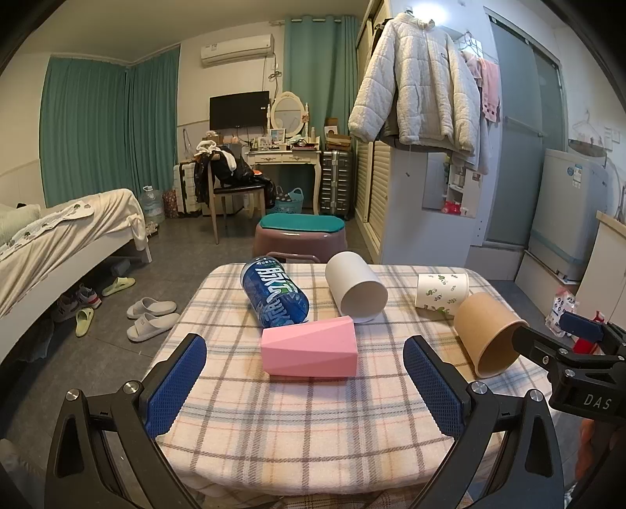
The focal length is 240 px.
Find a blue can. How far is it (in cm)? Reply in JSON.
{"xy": [279, 303], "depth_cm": 27.9}
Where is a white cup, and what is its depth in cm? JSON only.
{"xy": [359, 294], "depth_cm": 31.1}
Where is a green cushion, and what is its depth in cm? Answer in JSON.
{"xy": [274, 221], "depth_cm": 86.7}
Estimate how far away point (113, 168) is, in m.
2.339
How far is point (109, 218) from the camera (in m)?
1.086
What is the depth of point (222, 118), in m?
2.291
